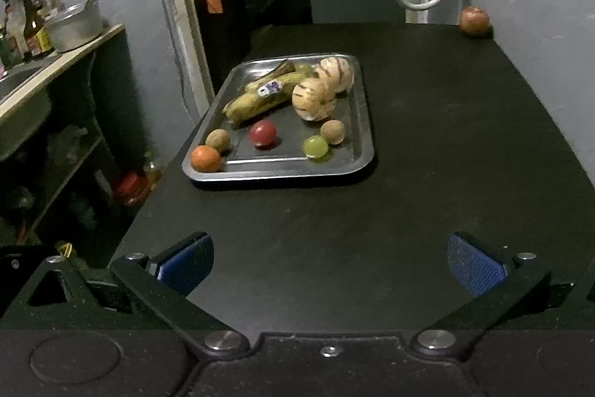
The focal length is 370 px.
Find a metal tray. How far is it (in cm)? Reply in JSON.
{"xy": [281, 161], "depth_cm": 38.3}
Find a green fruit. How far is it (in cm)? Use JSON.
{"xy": [314, 146], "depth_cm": 37.5}
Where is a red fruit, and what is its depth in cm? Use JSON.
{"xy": [262, 133], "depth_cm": 39.6}
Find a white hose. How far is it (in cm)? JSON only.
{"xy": [424, 6], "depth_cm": 86.1}
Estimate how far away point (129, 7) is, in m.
0.996
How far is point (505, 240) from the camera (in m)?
0.278
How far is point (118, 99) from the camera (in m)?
1.188
